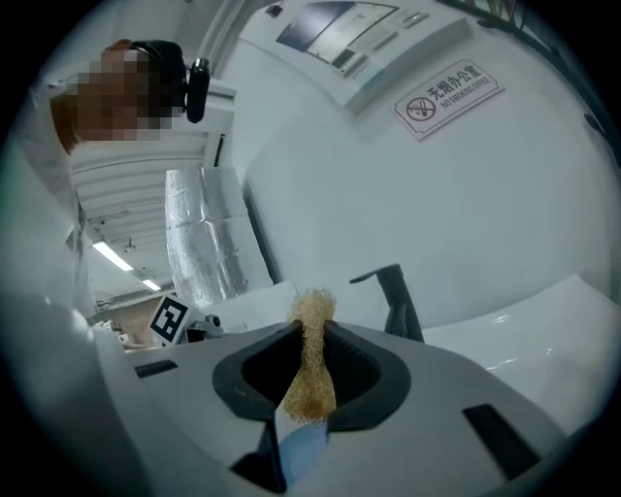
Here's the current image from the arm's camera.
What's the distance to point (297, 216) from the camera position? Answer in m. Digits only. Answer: 0.509
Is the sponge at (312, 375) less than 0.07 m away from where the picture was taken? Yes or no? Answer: No.
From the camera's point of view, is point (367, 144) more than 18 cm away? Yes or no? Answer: Yes.
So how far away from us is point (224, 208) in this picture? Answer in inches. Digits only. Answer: 22.8
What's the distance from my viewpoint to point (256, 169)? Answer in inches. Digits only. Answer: 26.1
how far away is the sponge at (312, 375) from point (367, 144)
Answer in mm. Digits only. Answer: 434
